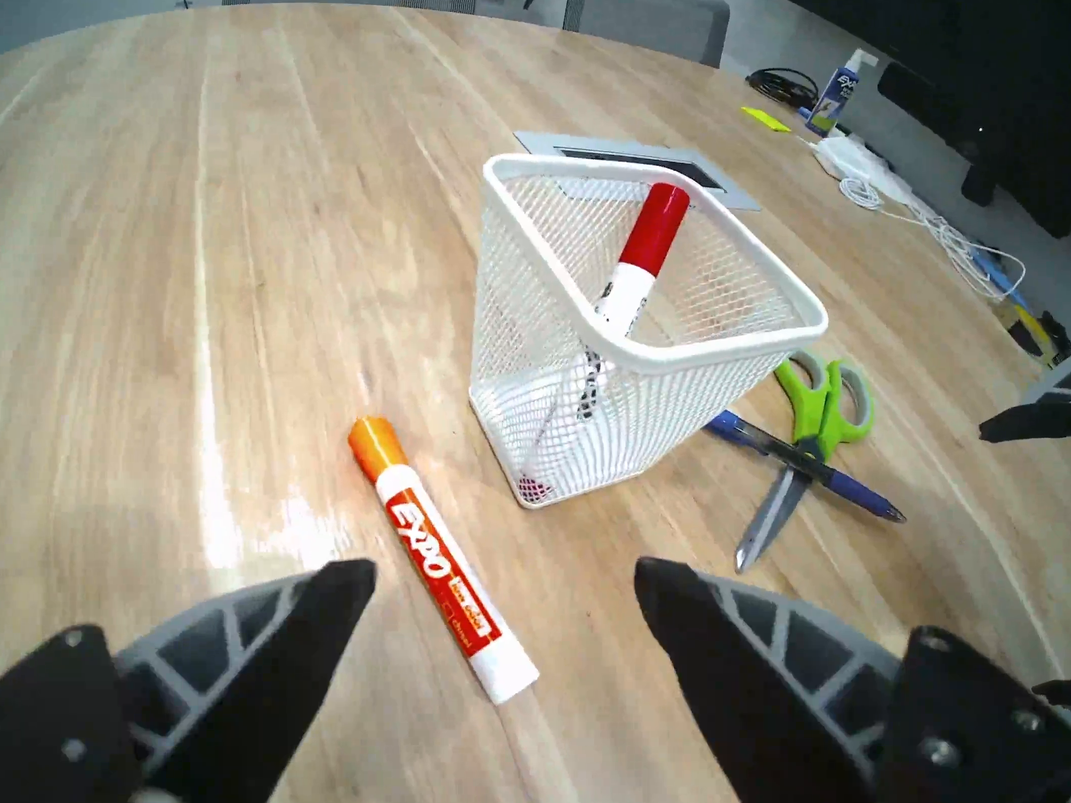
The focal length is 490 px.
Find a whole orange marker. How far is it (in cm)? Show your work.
Pixel: (439, 564)
Opposite edges: (355, 420), (518, 693)
Apparent size = √((518 − 355)² + (693 − 420)²) = 318 px
Actual size ≈ 11.9 cm
Distance from the camera = focal length × actual size ÷ apparent size = 490 × 11.9 ÷ 318 = 18.3 cm
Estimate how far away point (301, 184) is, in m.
0.312
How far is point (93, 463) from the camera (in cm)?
17.4
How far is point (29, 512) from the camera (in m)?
0.155
